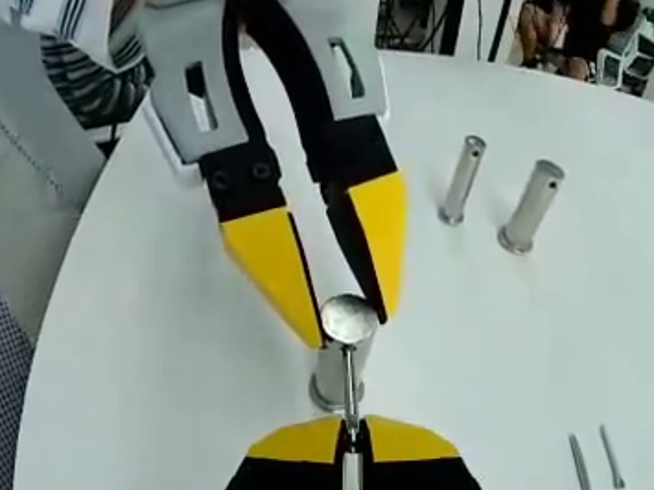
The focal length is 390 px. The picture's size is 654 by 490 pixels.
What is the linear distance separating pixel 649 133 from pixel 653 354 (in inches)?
18.01

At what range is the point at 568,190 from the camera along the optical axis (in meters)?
0.298

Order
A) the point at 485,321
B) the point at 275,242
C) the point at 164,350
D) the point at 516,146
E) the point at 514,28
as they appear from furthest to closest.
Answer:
the point at 514,28 > the point at 516,146 > the point at 485,321 > the point at 164,350 > the point at 275,242

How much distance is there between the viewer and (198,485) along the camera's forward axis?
137 millimetres

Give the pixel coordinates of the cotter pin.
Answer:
(349,389)

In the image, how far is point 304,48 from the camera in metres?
0.125

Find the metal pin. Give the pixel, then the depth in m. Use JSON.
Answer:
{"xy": [343, 334], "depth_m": 0.122}

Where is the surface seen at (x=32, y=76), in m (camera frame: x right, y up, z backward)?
(-0.237, 0.135, -0.225)

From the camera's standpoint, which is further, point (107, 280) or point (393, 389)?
point (107, 280)

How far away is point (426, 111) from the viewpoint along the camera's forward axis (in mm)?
372

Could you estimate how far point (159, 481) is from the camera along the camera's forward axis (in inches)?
5.33

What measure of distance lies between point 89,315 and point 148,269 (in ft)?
0.151

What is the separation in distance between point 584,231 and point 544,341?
4.92 inches

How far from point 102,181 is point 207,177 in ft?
0.724

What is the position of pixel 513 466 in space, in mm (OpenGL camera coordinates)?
(86, -103, -145)

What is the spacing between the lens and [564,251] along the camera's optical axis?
24.5cm

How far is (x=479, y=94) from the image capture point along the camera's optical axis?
419mm

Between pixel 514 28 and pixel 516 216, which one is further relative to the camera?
pixel 514 28

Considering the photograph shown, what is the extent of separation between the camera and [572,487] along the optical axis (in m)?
0.134
